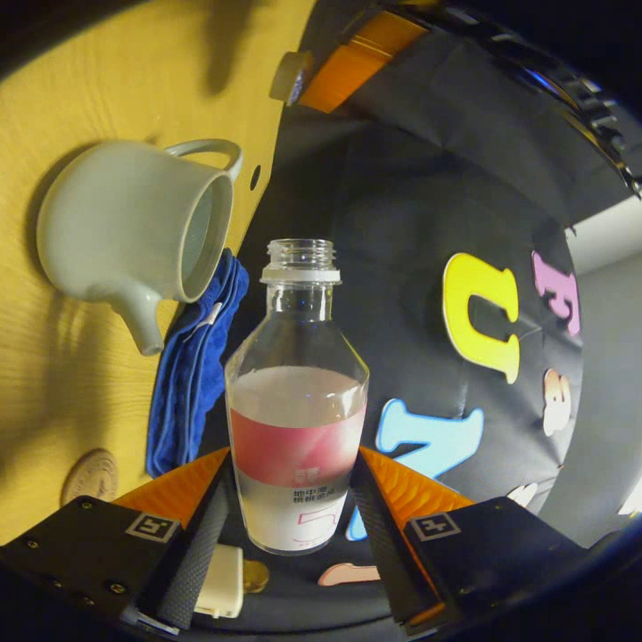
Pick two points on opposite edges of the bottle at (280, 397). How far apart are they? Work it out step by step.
Real span ≈ 5.3 cm
Opposite edges: (226, 397), (366, 397)
Span in pixels = 366 − 226 = 140 px
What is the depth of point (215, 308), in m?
0.189
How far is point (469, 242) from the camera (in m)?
0.552
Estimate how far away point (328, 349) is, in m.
0.106
